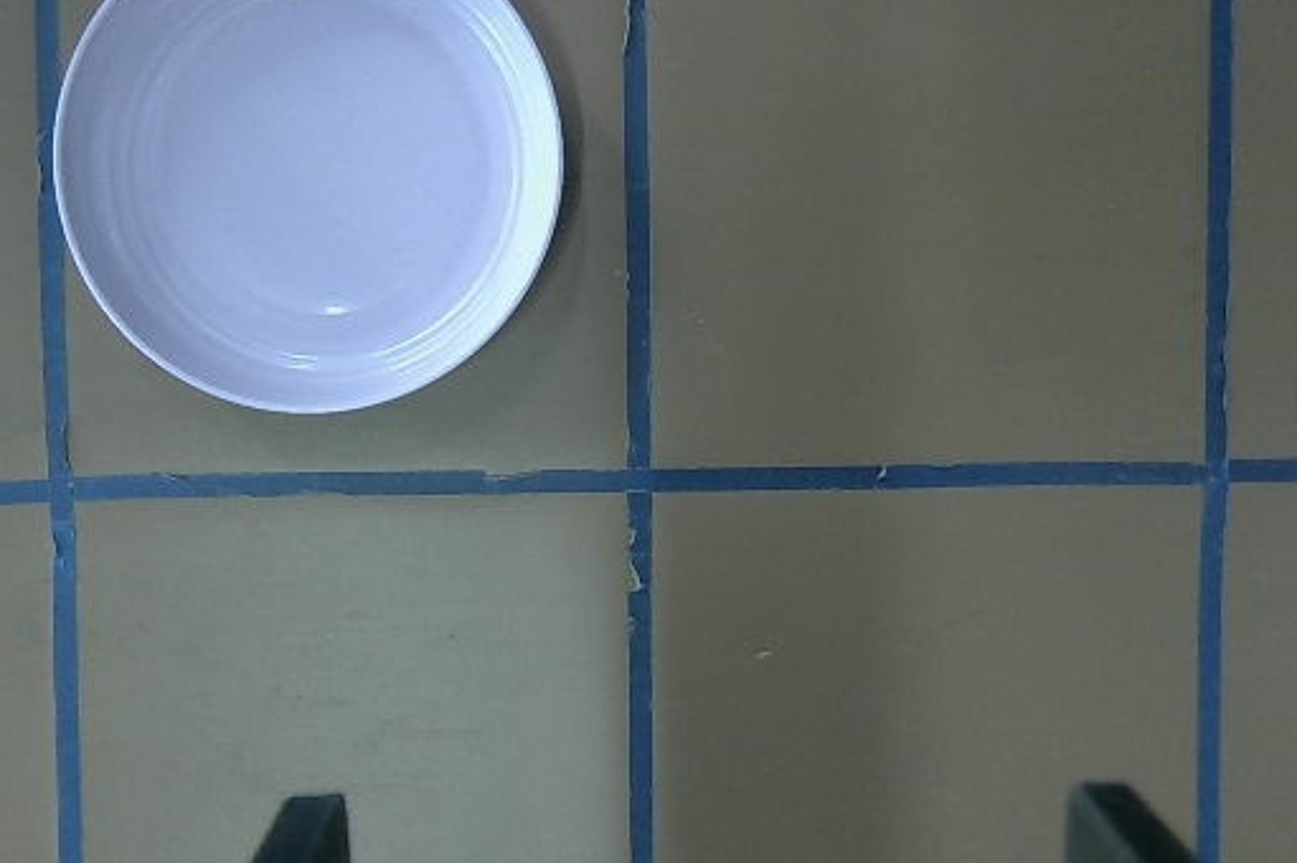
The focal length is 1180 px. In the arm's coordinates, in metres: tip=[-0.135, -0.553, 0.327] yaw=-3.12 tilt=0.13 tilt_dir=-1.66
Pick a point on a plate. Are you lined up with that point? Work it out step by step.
Plate: pixel (310, 125)
Going straight down, the gripper lands at: (634, 541)
Offset right in the picture: about -0.131 m
Offset up in the picture: about 0.176 m
Picture right, in the arm's axes = (cos(yaw), sin(yaw)) = (cos(-3.12), sin(-3.12)) = (-1.000, -0.022)
Picture up, in the arm's axes = (-sin(yaw), cos(yaw)) = (0.022, -1.000)
Move = offset right * picture right + offset up * picture up = -0.131 * (-1.000, -0.022) + 0.176 * (0.022, -1.000) = (0.135, -0.173) m
Goal = tip + move = (-0.135, -0.553) + (0.135, -0.173) = (0.000, -0.726) m
Distance to move = sqrt(0.135^2 + (-0.173)^2) = 0.219 m
Lined up (within 0.02 m)? 0.219 >= 0.02, so no
